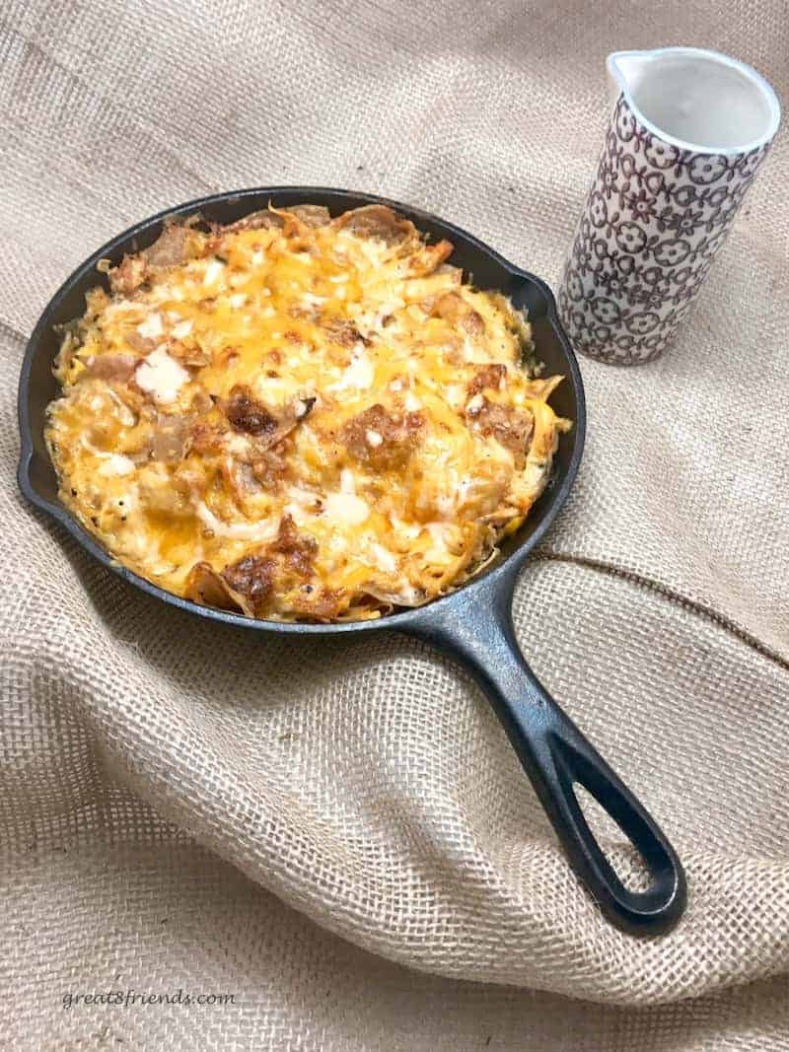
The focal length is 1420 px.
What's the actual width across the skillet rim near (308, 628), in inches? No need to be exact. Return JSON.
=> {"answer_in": 9}
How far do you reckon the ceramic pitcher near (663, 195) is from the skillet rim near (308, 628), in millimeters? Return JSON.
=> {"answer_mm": 234}
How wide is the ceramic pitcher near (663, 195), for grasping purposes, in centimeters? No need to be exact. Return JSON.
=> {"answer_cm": 6}
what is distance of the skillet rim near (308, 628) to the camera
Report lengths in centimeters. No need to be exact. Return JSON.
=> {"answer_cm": 53}
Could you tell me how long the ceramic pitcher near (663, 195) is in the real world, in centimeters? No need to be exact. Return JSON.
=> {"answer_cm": 14}
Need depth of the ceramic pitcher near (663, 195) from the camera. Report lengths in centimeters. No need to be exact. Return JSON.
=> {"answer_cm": 59}
